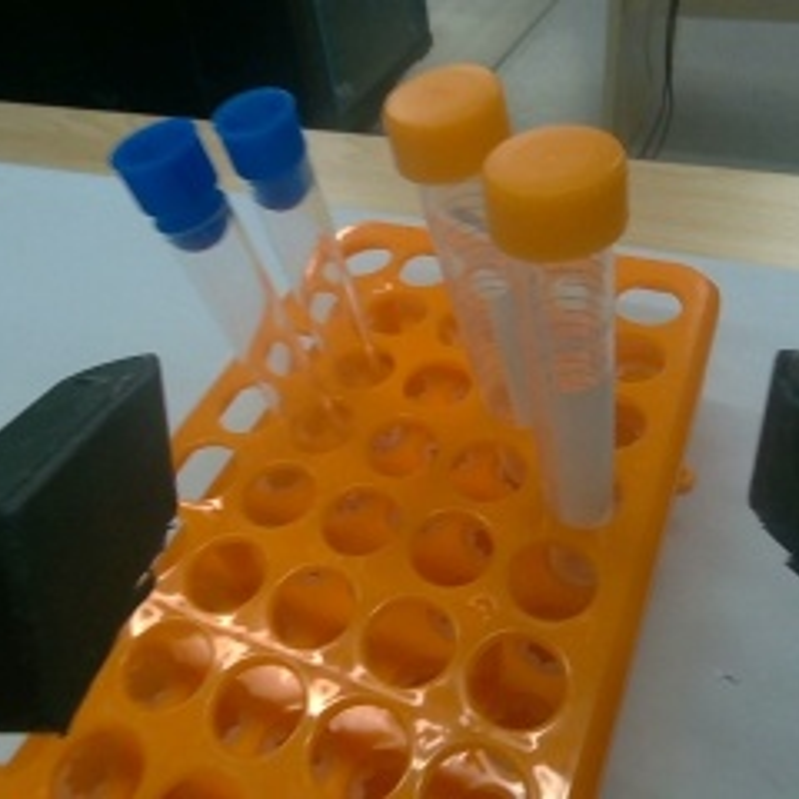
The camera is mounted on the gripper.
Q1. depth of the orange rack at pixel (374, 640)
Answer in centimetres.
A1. 14.7

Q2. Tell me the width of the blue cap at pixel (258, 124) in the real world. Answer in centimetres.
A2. 1.5

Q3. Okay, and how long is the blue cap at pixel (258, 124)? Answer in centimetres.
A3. 2.3

